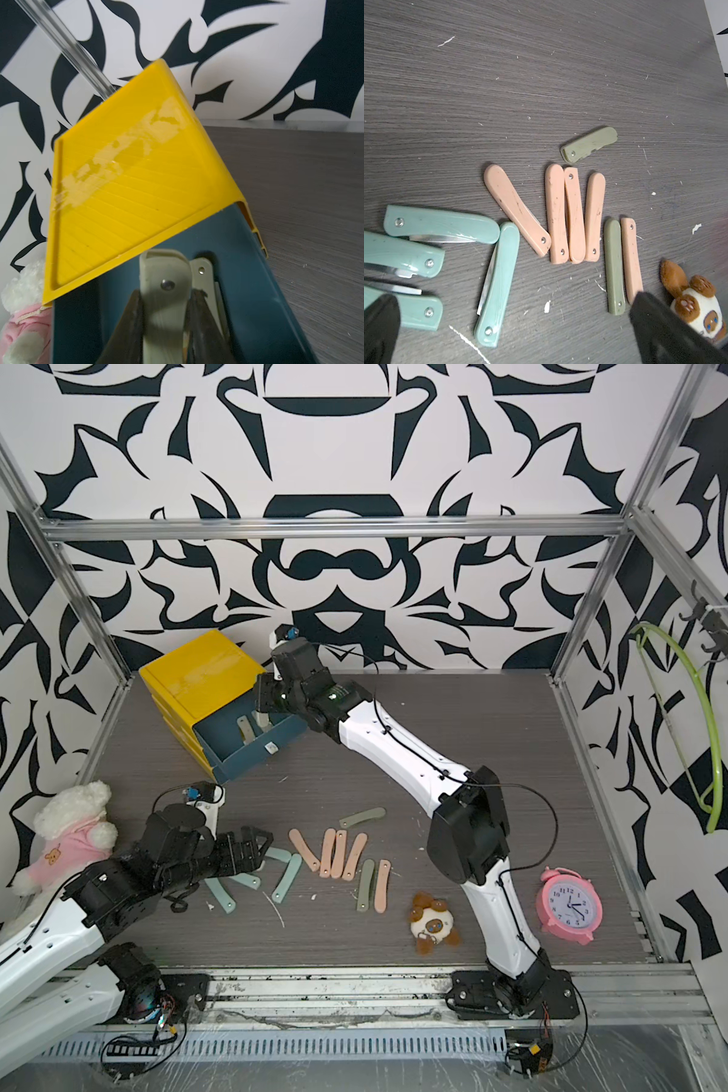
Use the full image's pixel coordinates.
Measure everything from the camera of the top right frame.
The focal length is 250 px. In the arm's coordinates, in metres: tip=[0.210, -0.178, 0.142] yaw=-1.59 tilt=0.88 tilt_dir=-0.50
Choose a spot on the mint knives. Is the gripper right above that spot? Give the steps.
Mint knives: at (368, 249)
Going straight down, the gripper lands at: (437, 276)
Offset right in the image ≈ -0.051 m
Offset up in the image ≈ 0.020 m
Image right, in the arm's axes = (cos(yaw), sin(yaw)) = (cos(-1.59), sin(-1.59)) = (-0.019, -1.000)
Image up, in the arm's axes = (-sin(yaw), cos(yaw)) = (1.000, -0.019)
Move = offset right × image right + offset up × image up = -0.051 × (-0.019, -1.000) + 0.020 × (1.000, -0.019) = (0.021, 0.051) m
Goal = tip + move = (0.210, -0.178) + (0.021, 0.051) = (0.231, -0.127) m
Distance to move = √(0.021² + 0.051²) = 0.055 m
Lined up (within 0.02 m)? 0.055 ≥ 0.02, so no
